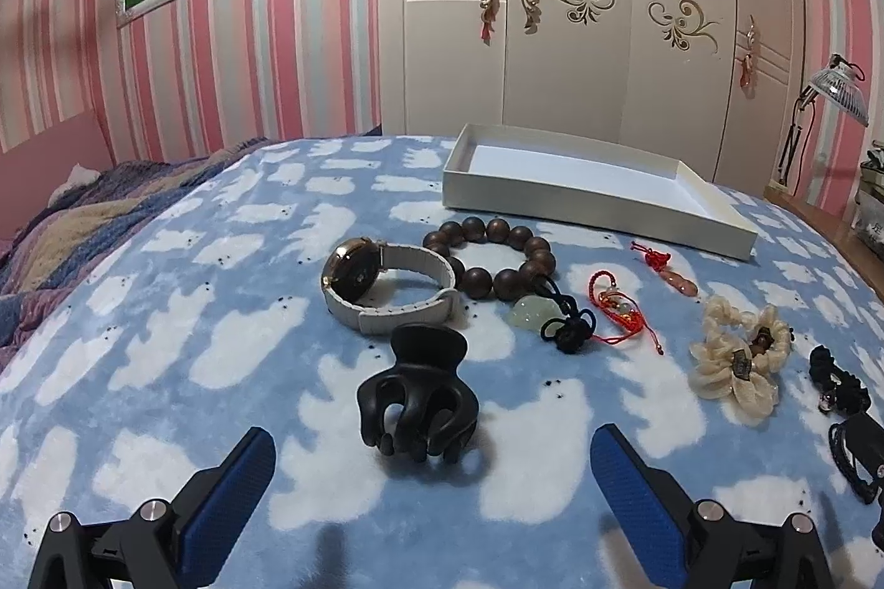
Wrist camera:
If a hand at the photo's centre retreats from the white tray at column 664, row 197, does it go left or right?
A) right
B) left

B) left

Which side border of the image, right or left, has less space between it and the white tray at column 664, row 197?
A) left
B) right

B) right

